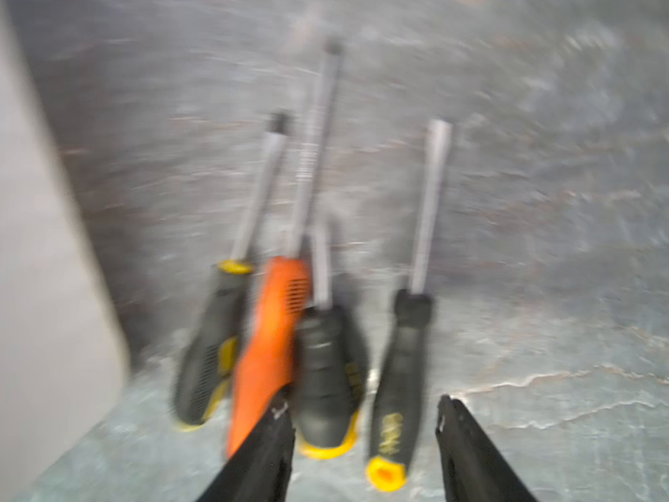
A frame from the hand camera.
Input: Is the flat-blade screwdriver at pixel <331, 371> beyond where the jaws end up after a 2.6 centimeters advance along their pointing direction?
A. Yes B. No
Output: A.
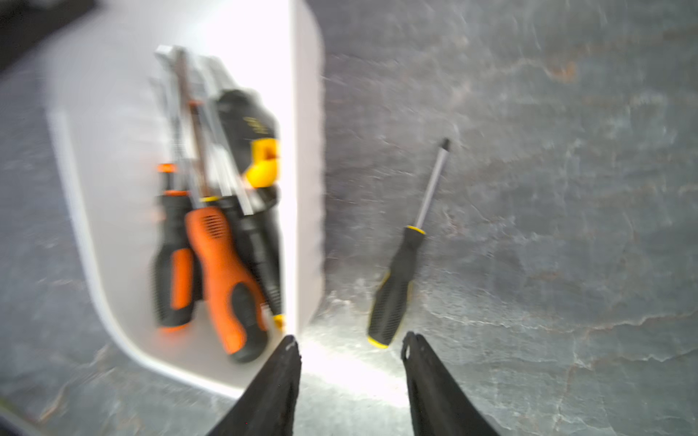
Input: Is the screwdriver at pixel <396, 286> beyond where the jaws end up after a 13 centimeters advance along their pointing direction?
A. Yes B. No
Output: B.
